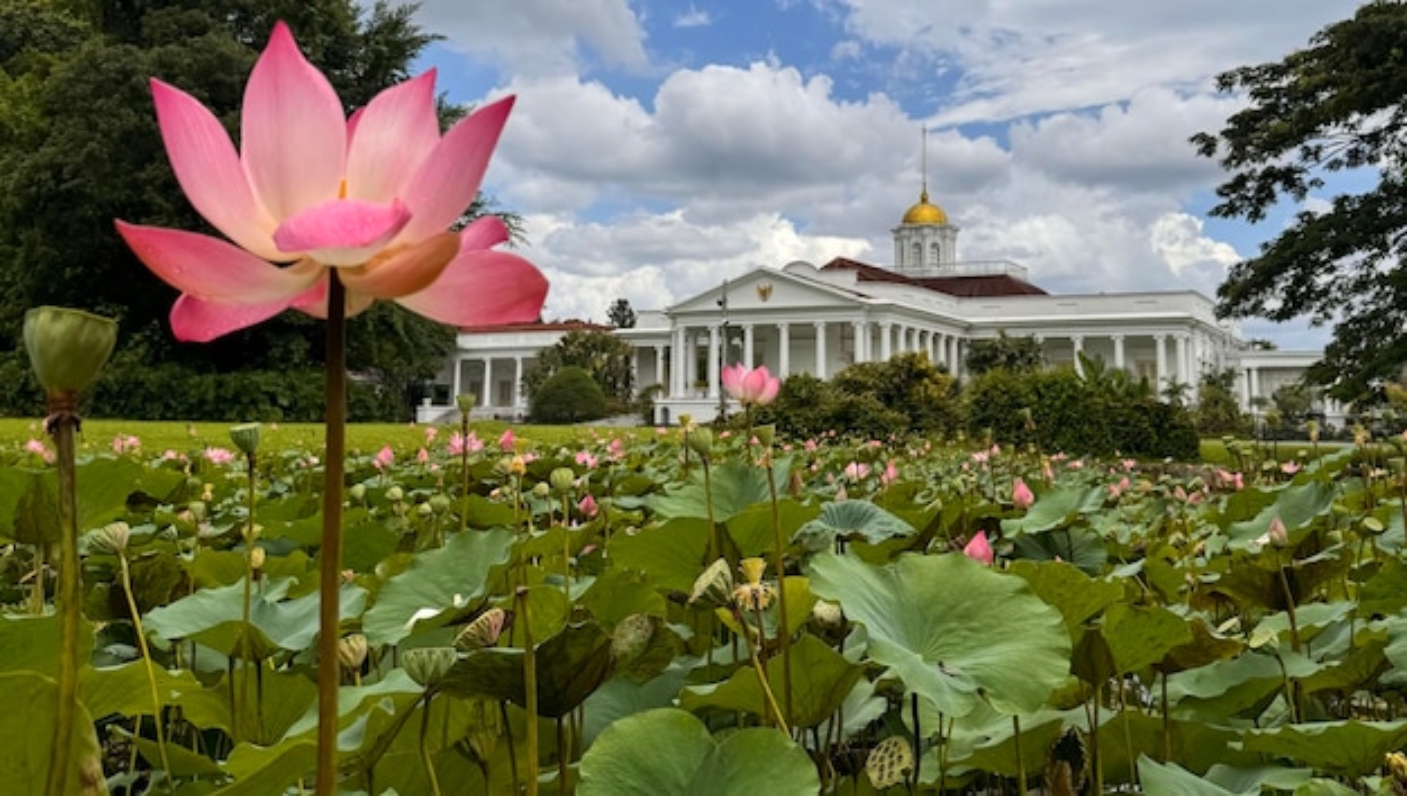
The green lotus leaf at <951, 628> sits 231 cm from the camera.
